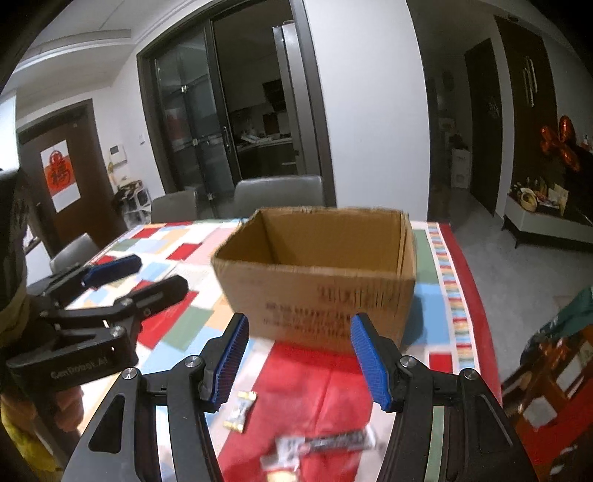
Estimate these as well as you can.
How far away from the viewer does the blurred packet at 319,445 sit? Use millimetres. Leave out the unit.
180
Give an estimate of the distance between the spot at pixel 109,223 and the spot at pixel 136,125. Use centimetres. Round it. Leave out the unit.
104
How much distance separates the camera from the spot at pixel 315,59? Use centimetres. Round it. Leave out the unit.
94
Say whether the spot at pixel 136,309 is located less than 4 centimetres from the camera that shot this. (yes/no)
no
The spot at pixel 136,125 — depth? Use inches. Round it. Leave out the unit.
59
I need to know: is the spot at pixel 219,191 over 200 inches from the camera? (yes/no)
no
